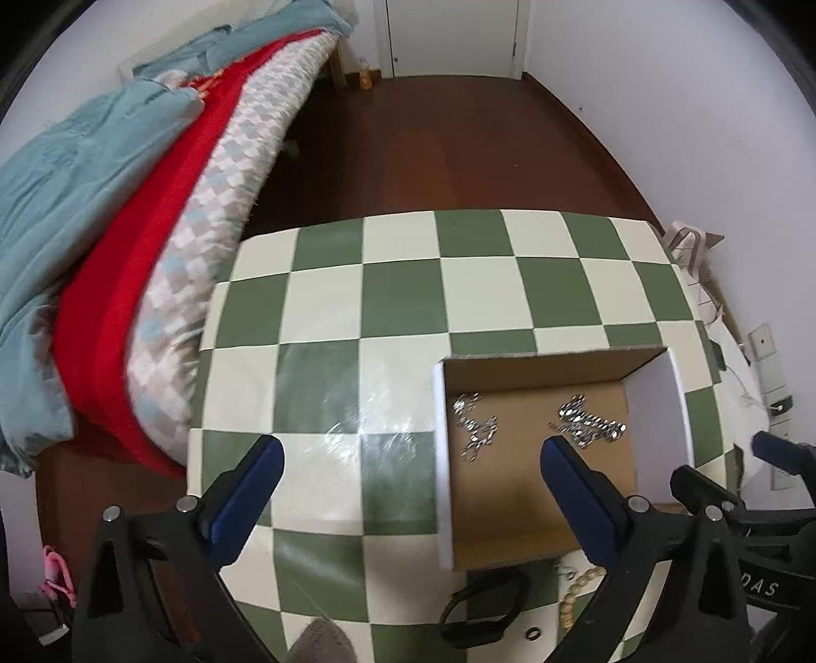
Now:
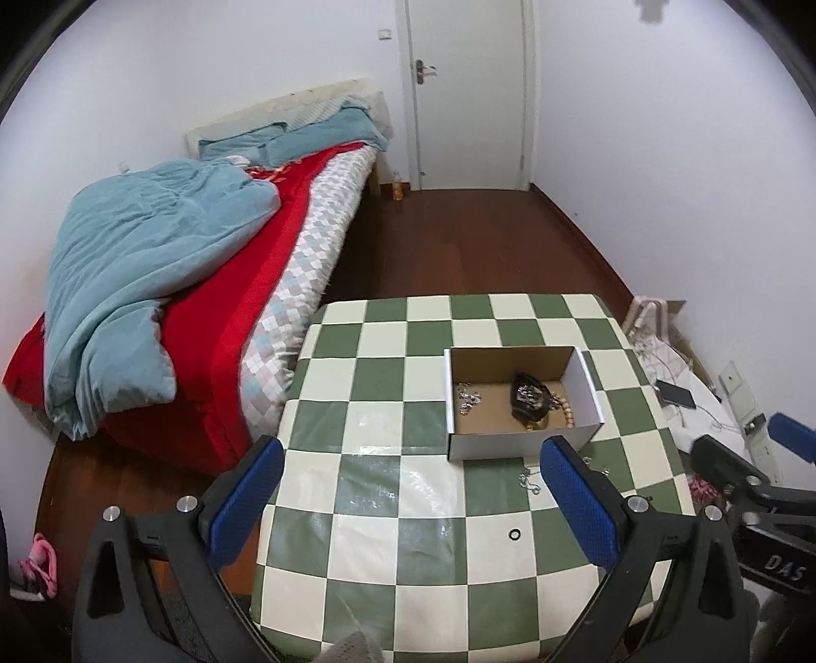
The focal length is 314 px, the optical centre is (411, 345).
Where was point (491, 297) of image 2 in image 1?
[505, 215]
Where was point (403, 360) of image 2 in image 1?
[357, 345]
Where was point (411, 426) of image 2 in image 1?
[376, 476]
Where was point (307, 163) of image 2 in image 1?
[250, 60]
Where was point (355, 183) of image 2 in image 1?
[306, 71]
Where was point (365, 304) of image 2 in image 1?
[295, 236]
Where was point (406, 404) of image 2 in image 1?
[364, 440]
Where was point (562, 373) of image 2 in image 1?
[629, 374]
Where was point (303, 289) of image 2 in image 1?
[213, 222]
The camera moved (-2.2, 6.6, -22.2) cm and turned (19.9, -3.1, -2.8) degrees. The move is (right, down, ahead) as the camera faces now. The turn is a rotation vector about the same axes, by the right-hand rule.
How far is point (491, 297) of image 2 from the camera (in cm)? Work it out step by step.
Same point in image 1: (505, 215)
Lens distortion: too large to triangulate
Estimated depth ≈ 55.9 cm
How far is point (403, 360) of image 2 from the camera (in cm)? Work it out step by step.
Same point in image 1: (357, 345)
Lens distortion: small
Corrected for the turn = (357, 345) rotated by (-19.9, 3.1, 2.8) degrees = (369, 456)
Parallax in y = 456 - 360 = 96 px
Pixels from centre = 456 - 345 = 111 px
Depth = (focal length · move down - pixels from centre · move ahead) / parallax = (314 · 6.6 - 111 · (-22.2)) / 96 = (2072.4 - (-2464.2)) / 96 = 4536.6 / 96 = 47.3 cm
